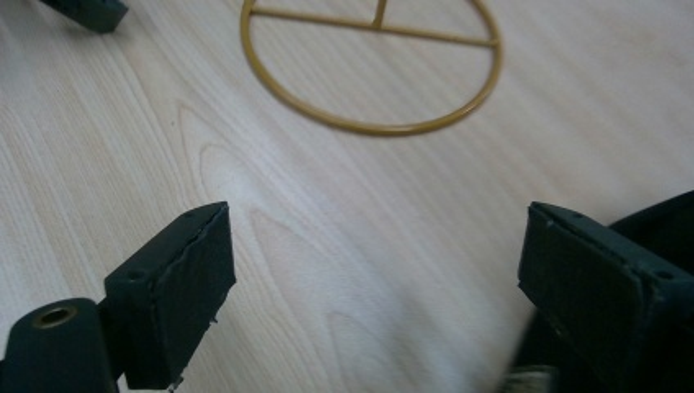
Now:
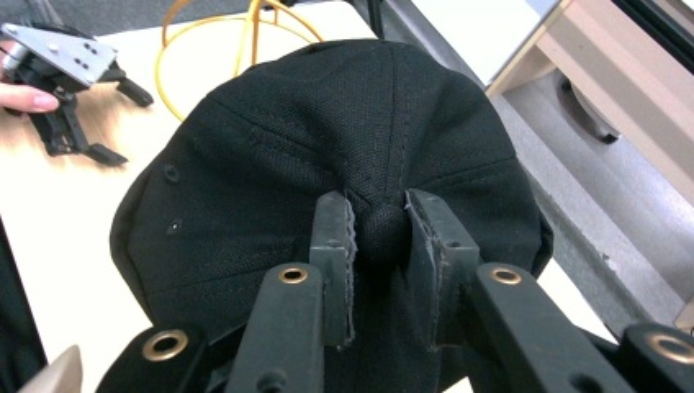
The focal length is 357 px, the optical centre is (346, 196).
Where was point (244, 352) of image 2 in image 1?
on the gripper
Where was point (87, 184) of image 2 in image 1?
[55, 76]
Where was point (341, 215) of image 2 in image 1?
moved
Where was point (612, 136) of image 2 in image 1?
out of view
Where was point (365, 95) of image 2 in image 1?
out of view
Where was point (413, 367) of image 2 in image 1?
out of view
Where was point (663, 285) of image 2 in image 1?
out of view
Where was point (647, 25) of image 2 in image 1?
out of view
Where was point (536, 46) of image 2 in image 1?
out of view
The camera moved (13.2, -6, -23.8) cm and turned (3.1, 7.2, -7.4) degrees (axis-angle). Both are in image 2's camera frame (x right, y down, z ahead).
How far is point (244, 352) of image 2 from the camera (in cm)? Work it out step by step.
In image 1: it moves with the camera, so can't triangulate
Depth: about 5.2 cm
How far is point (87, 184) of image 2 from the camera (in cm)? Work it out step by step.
In image 1: (55, 76)
Lens distortion: small
Corrected for the turn = (55, 76) rotated by (-3.1, -7.2, 7.4) degrees = (-2, 42)
Disparity in y = 42 - 184 = -142 px
Pixels from centre = 42 - 196 = -154 px
Depth = (focal length * move down - pixels from centre * move ahead) / disparity = (357 * (-6) - (-154) * (-23.8)) / (-142) = (-2142 - 3665.2) / (-142) = -5807.2 / (-142) = 40.9 cm
